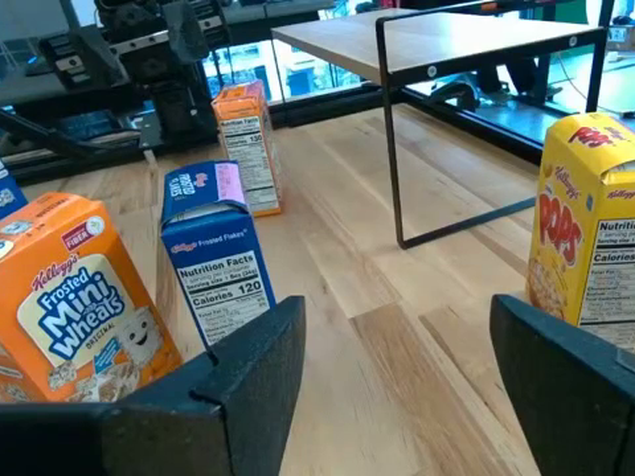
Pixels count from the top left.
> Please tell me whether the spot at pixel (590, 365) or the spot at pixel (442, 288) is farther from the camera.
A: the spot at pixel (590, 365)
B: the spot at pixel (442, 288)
B
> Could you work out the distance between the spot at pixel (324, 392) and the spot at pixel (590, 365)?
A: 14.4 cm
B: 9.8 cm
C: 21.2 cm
C
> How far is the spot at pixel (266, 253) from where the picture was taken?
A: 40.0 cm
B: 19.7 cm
A
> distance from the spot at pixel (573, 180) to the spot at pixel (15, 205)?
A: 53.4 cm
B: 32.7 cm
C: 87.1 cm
A
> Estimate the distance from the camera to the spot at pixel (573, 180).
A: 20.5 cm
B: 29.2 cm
A
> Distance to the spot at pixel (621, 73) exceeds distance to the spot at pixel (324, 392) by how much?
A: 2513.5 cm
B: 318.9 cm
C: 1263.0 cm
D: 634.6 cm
B
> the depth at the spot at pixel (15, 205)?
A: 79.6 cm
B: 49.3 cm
B
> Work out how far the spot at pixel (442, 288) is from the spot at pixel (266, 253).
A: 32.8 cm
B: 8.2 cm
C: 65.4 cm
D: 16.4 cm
D
